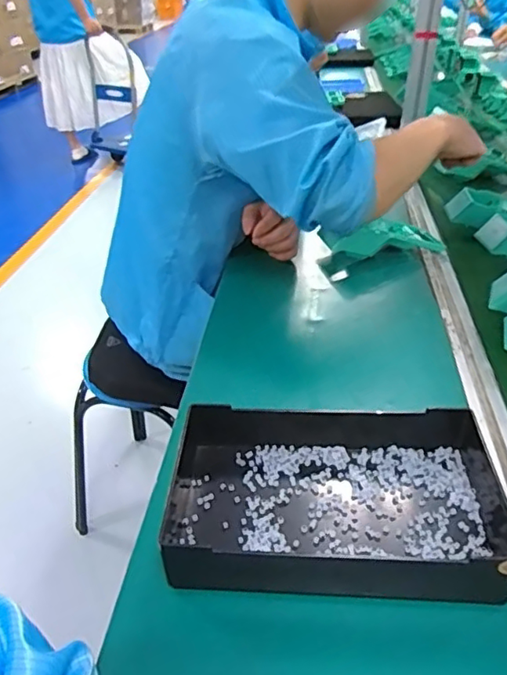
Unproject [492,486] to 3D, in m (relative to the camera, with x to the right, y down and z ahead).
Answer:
(0.205, 0.129, 0.492)

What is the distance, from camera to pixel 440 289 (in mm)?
821

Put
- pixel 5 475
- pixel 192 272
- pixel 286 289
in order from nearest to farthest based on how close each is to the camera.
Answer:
pixel 286 289 < pixel 192 272 < pixel 5 475

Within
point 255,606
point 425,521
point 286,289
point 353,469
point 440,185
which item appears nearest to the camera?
point 255,606

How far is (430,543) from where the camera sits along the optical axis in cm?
45.0

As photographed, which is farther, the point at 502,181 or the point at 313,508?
the point at 502,181

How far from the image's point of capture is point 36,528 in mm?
1636

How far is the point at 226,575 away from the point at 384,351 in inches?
15.40

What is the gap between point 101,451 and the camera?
62.11 inches

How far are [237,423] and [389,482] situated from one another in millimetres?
149

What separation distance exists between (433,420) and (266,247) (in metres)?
0.429

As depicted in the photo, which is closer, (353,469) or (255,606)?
(255,606)

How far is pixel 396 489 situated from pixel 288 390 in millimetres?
219

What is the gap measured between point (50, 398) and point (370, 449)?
149.0cm

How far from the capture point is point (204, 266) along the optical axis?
0.910 m

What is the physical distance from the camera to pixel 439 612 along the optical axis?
40.9cm

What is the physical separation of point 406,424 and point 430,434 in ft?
0.094

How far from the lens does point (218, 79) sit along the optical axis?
75.9 cm

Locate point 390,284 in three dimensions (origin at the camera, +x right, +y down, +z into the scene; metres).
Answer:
(0.197, -0.075, 0.836)

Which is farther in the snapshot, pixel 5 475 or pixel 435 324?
pixel 5 475

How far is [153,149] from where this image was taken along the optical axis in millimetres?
907

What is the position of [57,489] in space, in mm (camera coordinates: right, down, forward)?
(-601, 466, 1699)

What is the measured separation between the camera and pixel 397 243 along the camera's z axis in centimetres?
90.6
